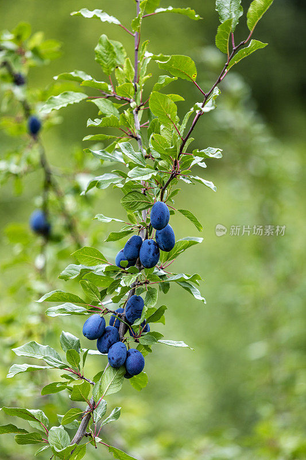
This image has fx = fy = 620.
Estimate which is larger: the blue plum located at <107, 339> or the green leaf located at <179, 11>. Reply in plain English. It's the green leaf.
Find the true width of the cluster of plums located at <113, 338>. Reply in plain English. I'd say 86 mm.
